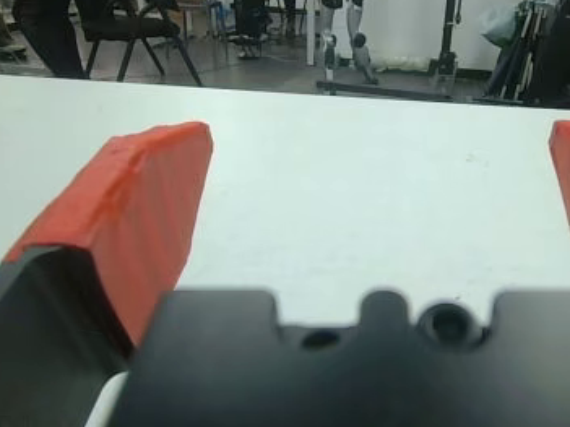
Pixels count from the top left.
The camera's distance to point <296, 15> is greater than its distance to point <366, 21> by 30.9 inches.
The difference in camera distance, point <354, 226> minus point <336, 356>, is 12.0 inches.
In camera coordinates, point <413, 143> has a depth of 19.8 inches.
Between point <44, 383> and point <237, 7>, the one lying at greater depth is point <237, 7>.
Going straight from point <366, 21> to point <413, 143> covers 142.4 inches.
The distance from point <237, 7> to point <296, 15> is 21.2 inches.
